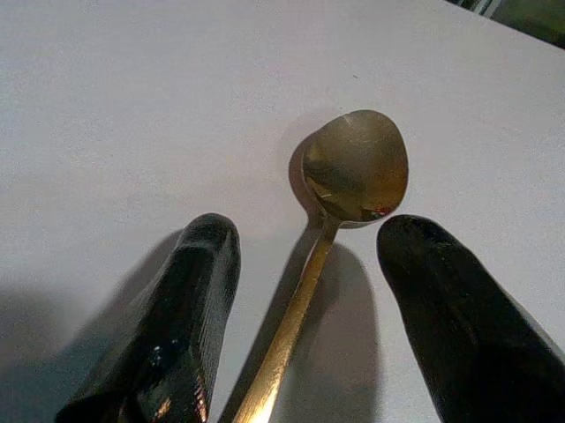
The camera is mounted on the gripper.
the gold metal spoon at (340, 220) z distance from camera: 125 mm
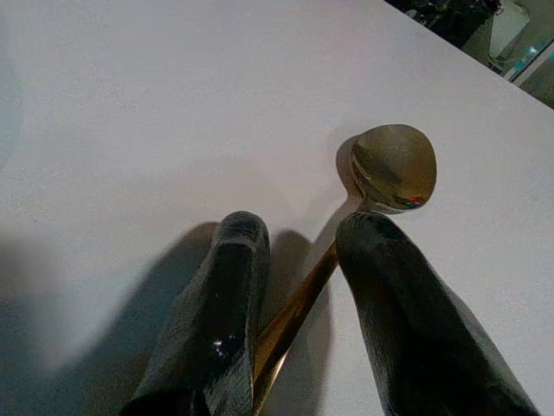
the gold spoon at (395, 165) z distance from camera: 153 mm
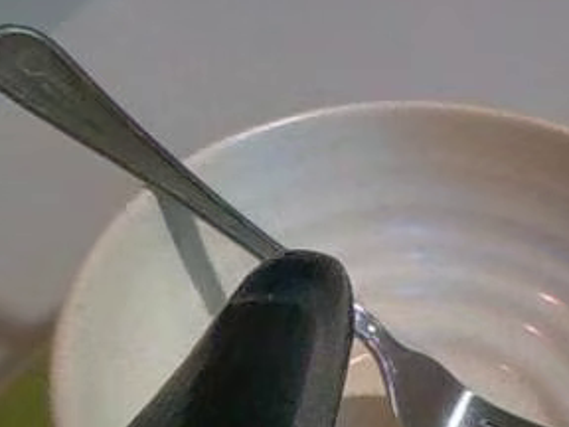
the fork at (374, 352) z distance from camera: 210 mm
